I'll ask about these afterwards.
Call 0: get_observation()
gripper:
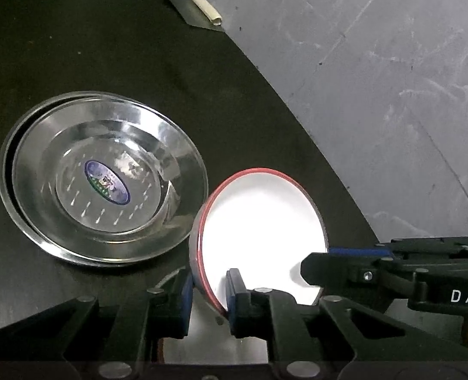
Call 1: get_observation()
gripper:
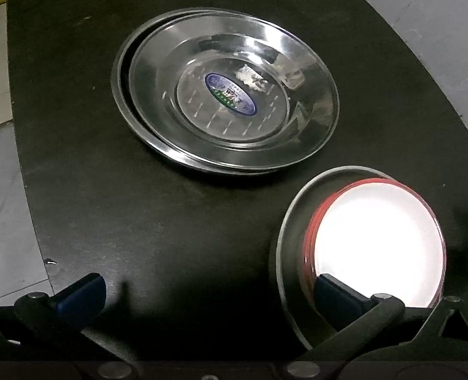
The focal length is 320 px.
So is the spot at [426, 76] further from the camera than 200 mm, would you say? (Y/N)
Y.
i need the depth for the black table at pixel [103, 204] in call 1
199 mm.
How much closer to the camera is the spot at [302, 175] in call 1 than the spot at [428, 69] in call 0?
79 mm.
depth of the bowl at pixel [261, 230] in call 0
193 mm.
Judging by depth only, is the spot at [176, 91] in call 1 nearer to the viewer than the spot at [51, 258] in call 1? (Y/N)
N.
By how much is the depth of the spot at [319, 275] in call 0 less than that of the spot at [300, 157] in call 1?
28 mm.
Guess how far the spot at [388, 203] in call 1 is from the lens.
173 mm.
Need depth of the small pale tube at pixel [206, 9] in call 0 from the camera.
527 mm.
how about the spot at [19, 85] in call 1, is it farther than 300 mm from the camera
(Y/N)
N.
